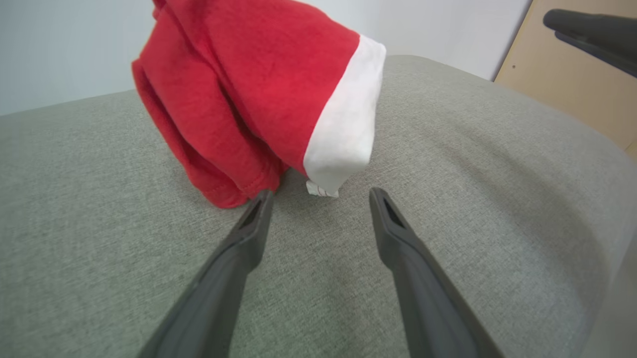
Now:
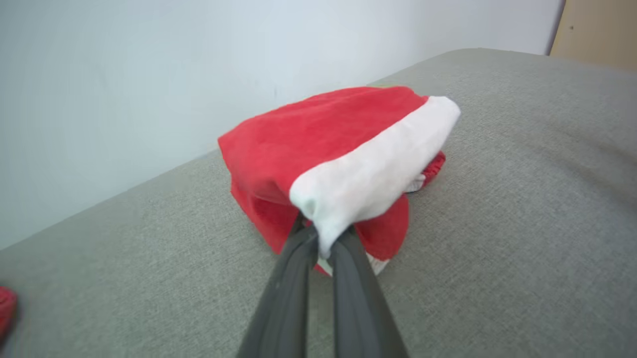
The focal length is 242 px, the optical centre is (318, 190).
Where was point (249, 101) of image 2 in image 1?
hidden
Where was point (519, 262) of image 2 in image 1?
hidden
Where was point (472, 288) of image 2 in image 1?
[331, 254]
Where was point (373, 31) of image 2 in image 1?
[333, 14]
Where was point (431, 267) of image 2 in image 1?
[299, 230]
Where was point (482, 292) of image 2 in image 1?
[340, 259]
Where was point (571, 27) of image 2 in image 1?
[510, 63]
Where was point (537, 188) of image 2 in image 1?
[427, 176]
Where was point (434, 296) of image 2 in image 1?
[291, 257]
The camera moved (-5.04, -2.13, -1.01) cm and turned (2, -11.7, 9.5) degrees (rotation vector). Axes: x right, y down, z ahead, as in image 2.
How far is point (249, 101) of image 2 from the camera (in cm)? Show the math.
Match in image 1: hidden, so can't triangulate
Depth by eye: about 48.7 cm
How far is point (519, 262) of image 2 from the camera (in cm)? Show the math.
Match in image 1: hidden, so can't triangulate
Depth by eye: about 14.8 cm
